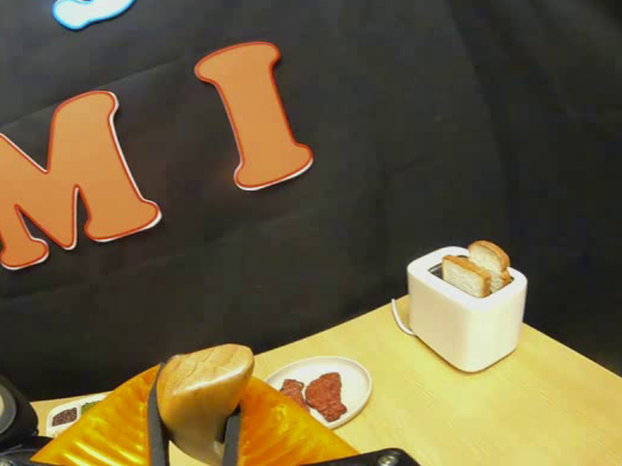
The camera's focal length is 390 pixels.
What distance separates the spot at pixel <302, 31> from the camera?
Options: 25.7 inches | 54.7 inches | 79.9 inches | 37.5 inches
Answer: 25.7 inches
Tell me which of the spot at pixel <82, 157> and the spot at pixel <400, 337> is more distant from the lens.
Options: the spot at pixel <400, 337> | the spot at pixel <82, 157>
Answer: the spot at pixel <400, 337>
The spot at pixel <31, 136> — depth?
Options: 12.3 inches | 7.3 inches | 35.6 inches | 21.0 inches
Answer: 21.0 inches
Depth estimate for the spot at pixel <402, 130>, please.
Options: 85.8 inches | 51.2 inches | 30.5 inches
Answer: 30.5 inches
